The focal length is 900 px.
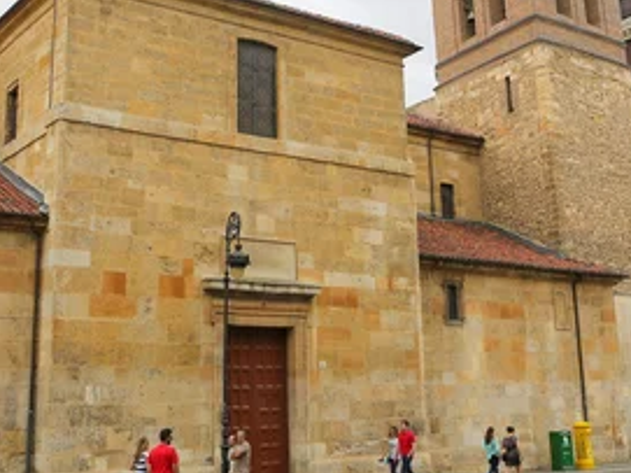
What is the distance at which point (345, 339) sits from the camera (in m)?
20.2

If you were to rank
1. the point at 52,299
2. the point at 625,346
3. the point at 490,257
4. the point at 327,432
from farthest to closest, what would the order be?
the point at 625,346
the point at 490,257
the point at 327,432
the point at 52,299

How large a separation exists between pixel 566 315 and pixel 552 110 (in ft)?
23.2

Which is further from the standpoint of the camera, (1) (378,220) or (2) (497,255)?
(2) (497,255)

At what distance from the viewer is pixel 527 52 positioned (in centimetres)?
2993

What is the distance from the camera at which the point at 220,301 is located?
18561 millimetres

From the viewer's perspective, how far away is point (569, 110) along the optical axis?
97.0ft

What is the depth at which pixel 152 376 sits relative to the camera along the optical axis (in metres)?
17.5

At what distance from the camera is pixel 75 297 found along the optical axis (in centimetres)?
1674

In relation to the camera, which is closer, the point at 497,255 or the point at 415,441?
the point at 415,441

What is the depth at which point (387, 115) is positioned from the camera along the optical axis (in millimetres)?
22285

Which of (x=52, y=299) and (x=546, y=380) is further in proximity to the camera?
(x=546, y=380)

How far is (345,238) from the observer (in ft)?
67.9

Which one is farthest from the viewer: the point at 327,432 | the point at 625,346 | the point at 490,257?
the point at 625,346

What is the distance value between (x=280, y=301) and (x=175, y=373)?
9.13ft

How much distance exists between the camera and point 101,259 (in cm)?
1719

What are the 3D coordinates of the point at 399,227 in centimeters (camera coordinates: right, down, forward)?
(201, -24, 2173)

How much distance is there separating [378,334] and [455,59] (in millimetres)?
15527

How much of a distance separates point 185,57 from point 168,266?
15.0 ft

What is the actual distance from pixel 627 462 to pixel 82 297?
689 inches

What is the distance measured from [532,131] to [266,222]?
13.0m

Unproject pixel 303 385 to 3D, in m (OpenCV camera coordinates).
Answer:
(-0.25, 3.11, 19.42)

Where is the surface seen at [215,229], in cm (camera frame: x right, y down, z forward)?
(-209, -16, 1885)
